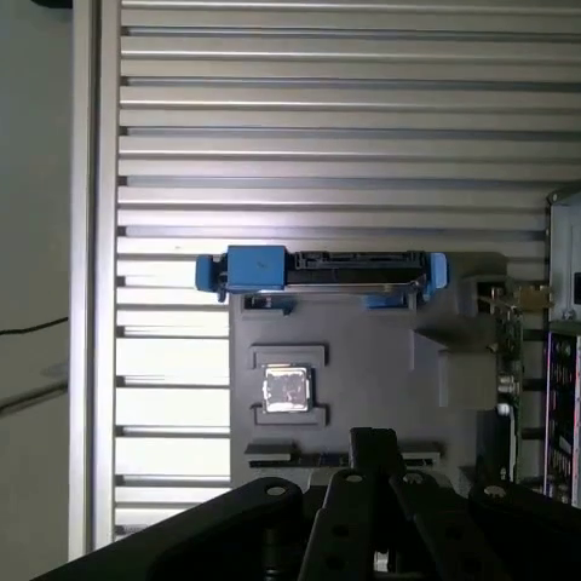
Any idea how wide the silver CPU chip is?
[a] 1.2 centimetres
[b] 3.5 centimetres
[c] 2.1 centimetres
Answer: b
